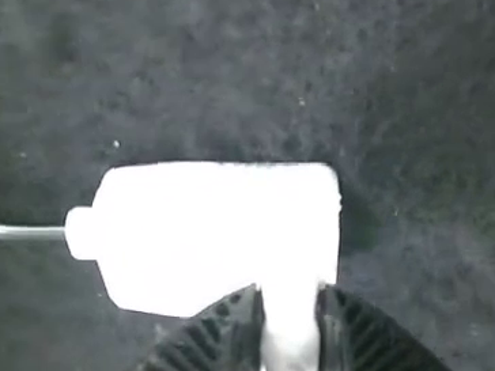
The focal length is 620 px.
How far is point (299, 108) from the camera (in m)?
0.116
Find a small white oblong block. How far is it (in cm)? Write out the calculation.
Position in the image: (178, 235)
Opposite edges: (67, 239), (339, 239)
Span in pixels = 339 - 67 = 272 px
Physical span ≈ 5.7 cm
Depth = focal length * physical span / span in pixels = 620 * 5.7 / 272 = 13.0 cm
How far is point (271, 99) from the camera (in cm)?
11.5
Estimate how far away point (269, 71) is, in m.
0.112
